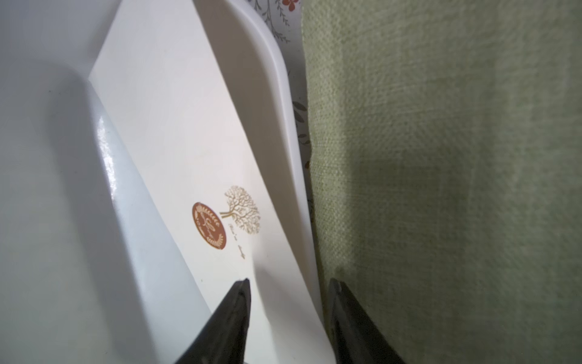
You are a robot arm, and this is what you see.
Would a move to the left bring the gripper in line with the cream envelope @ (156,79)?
yep
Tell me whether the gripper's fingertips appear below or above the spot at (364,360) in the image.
above
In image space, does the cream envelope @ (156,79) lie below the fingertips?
nope
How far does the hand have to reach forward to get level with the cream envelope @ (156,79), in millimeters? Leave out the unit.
49
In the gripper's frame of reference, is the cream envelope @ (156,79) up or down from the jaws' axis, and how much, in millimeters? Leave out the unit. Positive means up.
84
